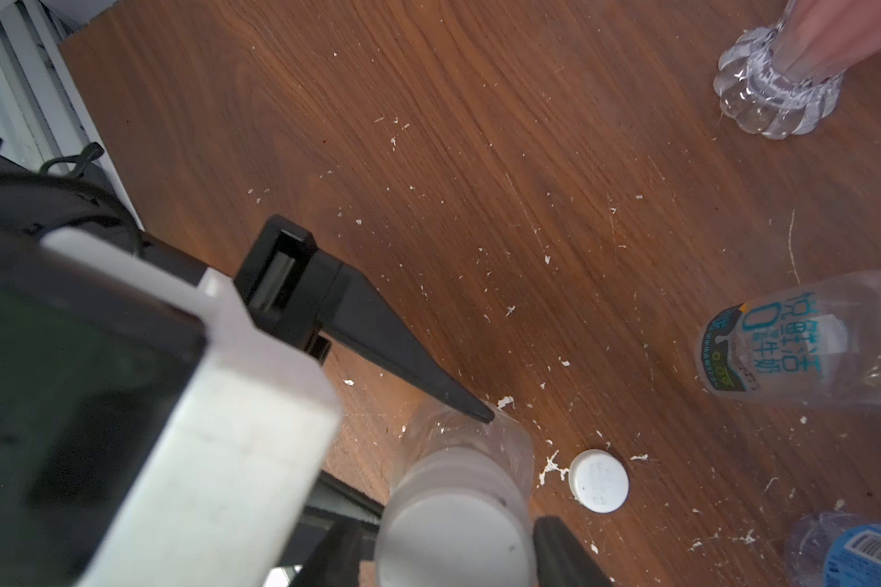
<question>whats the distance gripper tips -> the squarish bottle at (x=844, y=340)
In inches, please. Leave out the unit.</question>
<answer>8.4</answer>
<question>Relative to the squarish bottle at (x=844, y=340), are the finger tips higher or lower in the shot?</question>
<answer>Lower</answer>
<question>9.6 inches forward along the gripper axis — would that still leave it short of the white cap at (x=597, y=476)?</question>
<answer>Nope</answer>
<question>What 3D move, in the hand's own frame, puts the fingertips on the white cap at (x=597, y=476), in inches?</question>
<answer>4.8 to the right; 5.1 down; 5.5 forward</answer>
